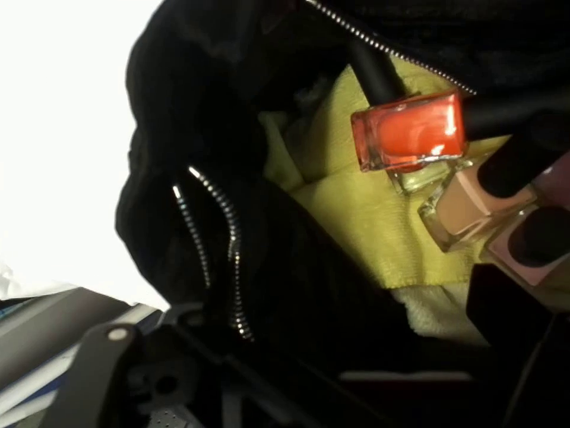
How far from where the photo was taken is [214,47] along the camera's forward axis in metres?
0.145

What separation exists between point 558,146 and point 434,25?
6.3cm

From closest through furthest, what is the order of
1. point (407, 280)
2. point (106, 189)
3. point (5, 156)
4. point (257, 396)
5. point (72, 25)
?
point (257, 396)
point (407, 280)
point (72, 25)
point (106, 189)
point (5, 156)

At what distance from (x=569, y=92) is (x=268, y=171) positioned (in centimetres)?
14.5

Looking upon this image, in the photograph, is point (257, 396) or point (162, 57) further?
point (162, 57)

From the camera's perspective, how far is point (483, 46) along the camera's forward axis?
17.1 cm

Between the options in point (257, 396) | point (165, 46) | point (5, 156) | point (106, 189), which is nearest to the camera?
point (257, 396)

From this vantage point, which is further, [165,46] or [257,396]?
[165,46]

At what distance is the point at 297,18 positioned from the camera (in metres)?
0.178

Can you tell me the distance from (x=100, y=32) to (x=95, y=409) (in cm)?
32.6

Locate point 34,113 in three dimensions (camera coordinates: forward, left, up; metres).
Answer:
(0.415, 0.243, 0.097)

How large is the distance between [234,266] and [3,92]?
0.406m

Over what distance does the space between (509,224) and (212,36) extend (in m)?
0.144

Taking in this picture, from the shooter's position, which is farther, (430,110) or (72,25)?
(72,25)

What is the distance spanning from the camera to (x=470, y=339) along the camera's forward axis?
219 mm

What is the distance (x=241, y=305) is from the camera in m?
0.146

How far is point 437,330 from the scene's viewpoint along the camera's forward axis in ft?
0.716

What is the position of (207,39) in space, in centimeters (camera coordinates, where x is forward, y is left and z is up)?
(14.2, 2.5, 5.7)

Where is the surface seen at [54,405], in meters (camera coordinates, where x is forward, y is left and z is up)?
(0.083, 0.045, -0.037)

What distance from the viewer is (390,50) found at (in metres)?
0.171

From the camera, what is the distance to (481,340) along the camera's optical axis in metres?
0.220

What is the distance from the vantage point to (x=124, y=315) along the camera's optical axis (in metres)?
0.919

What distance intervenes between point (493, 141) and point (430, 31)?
0.182ft
